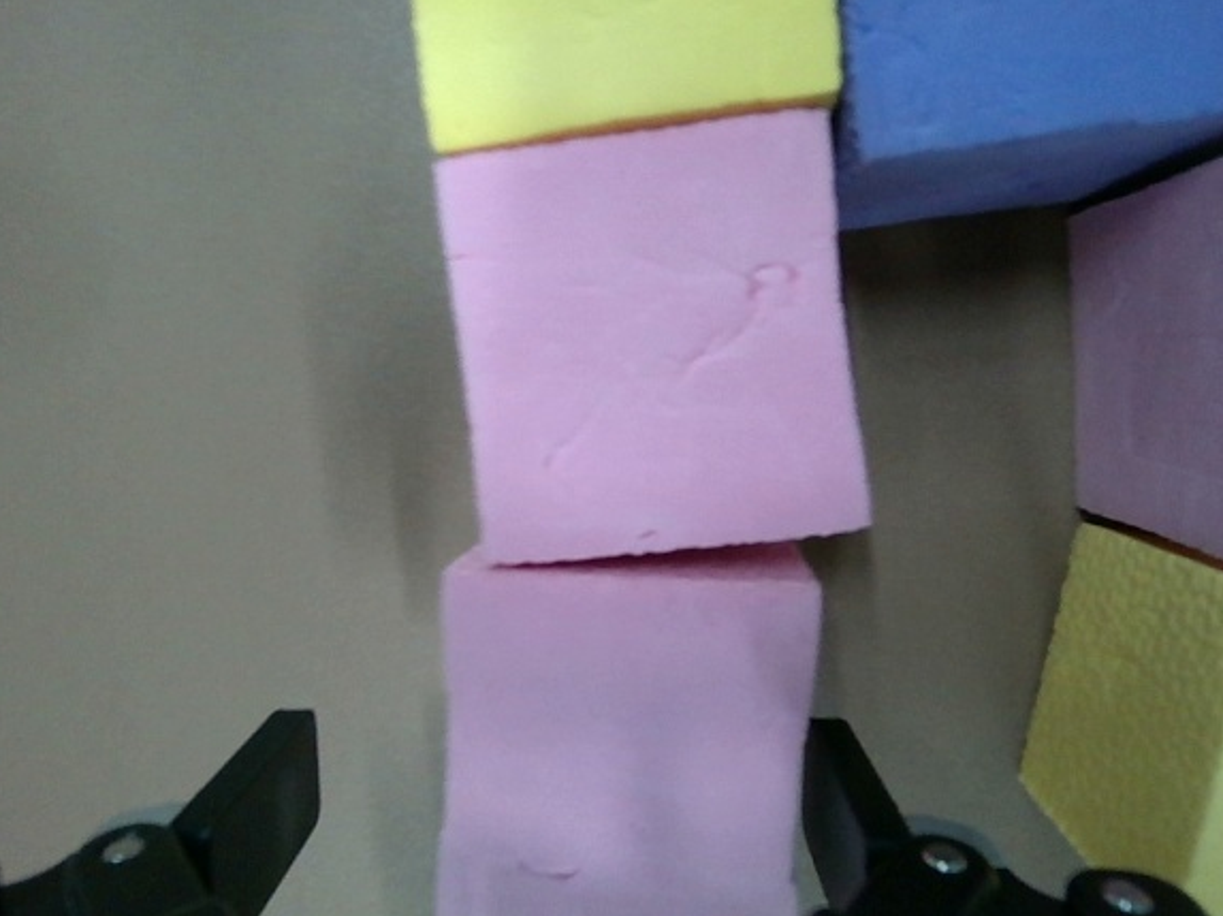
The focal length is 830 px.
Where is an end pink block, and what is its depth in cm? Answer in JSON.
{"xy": [626, 739], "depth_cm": 12.8}
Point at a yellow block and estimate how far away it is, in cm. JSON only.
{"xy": [617, 24], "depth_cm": 11.8}
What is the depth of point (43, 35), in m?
0.189
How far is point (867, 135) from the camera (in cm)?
11.8
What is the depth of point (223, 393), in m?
0.193
